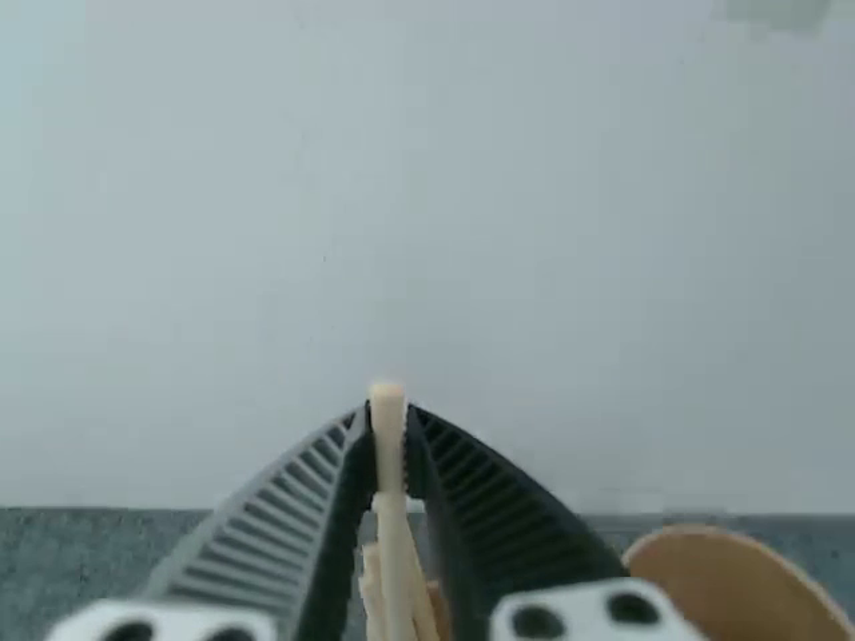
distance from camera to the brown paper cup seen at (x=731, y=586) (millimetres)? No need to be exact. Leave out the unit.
210
